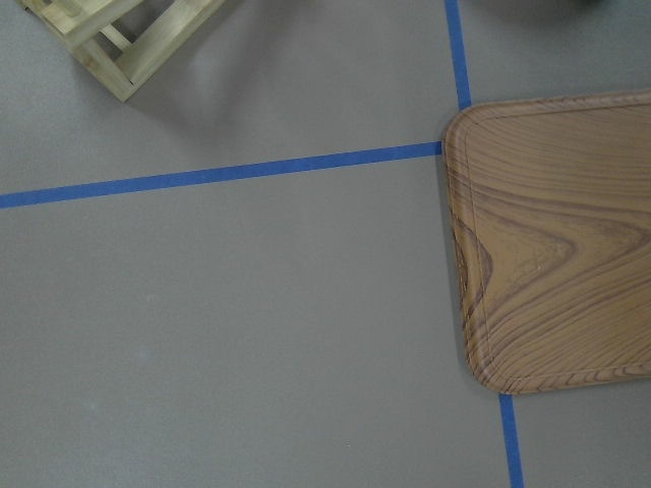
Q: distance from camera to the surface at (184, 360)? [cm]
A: About 34.5 cm.
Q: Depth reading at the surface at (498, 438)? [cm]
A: About 35.2 cm.
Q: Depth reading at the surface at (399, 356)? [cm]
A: About 35.2 cm.
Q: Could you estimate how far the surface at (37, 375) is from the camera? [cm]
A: About 34.1 cm.
